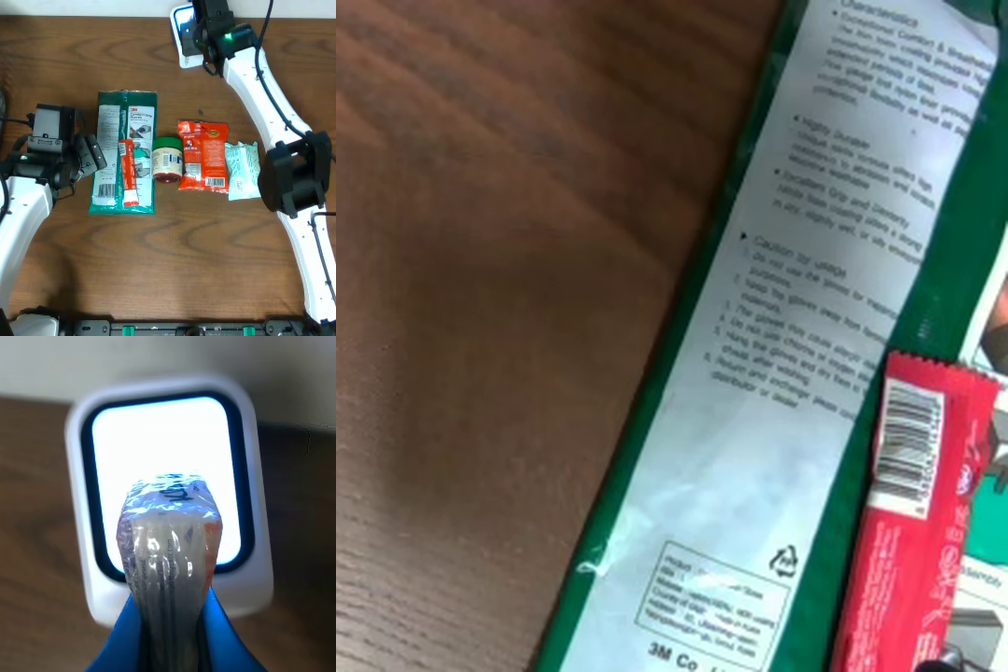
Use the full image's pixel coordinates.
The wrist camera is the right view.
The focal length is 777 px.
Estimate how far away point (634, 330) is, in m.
0.202
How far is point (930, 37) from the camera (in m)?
0.197
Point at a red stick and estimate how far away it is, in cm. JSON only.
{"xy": [899, 620], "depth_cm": 19.0}
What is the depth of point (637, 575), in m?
0.194
